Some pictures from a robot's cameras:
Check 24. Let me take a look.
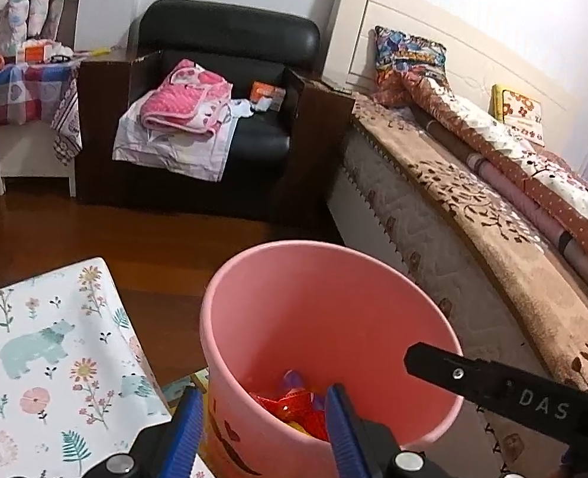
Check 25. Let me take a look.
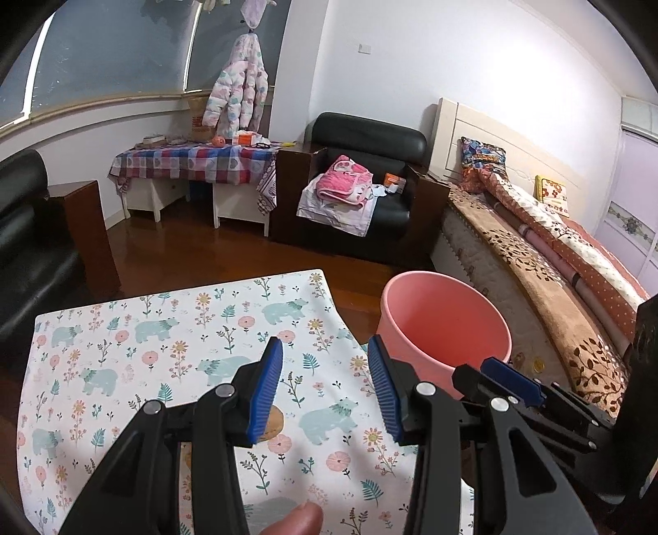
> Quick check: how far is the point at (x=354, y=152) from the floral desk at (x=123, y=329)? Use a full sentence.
Measured in 3D, the distance from the point at (x=354, y=152) to the floral desk at (x=123, y=329) is 1.65 m.
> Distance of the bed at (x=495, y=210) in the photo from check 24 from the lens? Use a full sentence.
In camera coordinates, the bed at (x=495, y=210) in the photo from check 24 has a depth of 0.74 m.
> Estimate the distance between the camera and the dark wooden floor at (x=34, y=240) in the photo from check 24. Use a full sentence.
The dark wooden floor at (x=34, y=240) in the photo from check 24 lies at roughly 1.01 m from the camera.
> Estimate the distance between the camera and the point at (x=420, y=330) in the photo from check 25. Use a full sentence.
The point at (x=420, y=330) in the photo from check 25 appears at a camera distance of 0.49 m.
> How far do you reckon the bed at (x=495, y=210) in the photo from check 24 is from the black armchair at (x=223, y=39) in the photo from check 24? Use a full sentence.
The black armchair at (x=223, y=39) in the photo from check 24 lies at a distance from the bed at (x=495, y=210) in the photo from check 24 of about 1.29 m.
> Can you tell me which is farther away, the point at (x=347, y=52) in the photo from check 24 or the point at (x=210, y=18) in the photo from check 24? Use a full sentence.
Of the point at (x=347, y=52) in the photo from check 24 and the point at (x=210, y=18) in the photo from check 24, the one with the larger depth is the point at (x=347, y=52) in the photo from check 24.
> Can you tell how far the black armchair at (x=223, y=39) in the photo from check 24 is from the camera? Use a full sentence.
Measured from the camera, the black armchair at (x=223, y=39) in the photo from check 24 is 1.41 m away.
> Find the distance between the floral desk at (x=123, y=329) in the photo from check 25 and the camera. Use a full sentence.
From the lens, the floral desk at (x=123, y=329) in the photo from check 25 is about 0.26 m away.
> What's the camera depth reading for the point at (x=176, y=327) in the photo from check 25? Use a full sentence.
By my estimate, the point at (x=176, y=327) in the photo from check 25 is 0.29 m from the camera.
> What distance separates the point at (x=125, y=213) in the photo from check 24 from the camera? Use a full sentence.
By my estimate, the point at (x=125, y=213) in the photo from check 24 is 1.23 m from the camera.
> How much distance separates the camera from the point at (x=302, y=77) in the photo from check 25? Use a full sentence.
From the lens, the point at (x=302, y=77) in the photo from check 25 is about 1.40 m away.
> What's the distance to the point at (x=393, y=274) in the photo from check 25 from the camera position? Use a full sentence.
Seen from the camera, the point at (x=393, y=274) in the photo from check 25 lies at a depth of 1.38 m.
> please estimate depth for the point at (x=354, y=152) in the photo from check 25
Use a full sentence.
Seen from the camera, the point at (x=354, y=152) in the photo from check 25 lies at a depth of 1.55 m.
